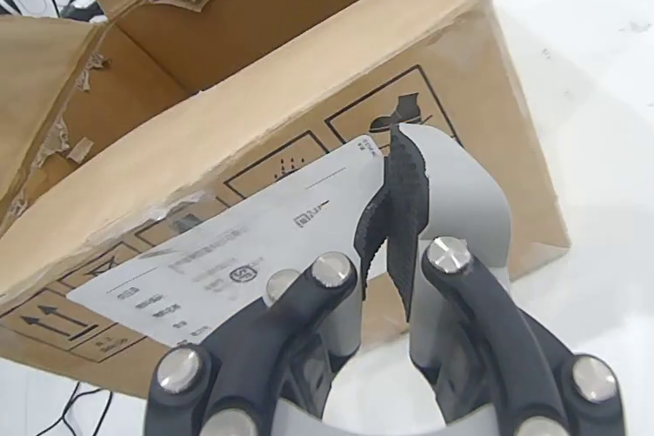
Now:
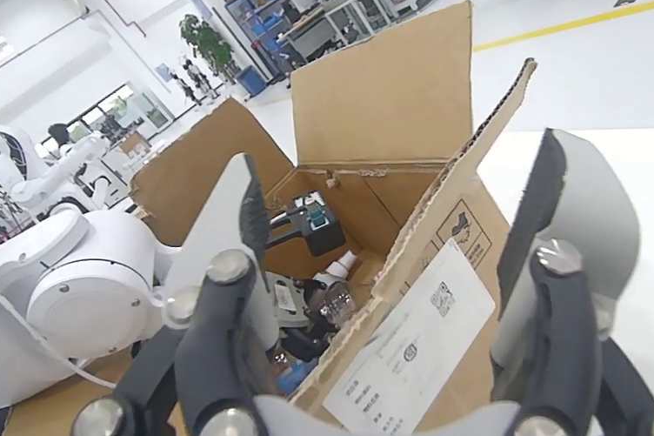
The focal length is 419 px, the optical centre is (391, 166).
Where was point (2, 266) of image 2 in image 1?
out of view
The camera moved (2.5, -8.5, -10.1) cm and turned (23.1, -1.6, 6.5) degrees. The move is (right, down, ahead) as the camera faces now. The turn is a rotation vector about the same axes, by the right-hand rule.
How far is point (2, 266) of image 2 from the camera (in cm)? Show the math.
In image 1: out of view, so can't triangulate
Estimated depth ≈ 27.8 cm
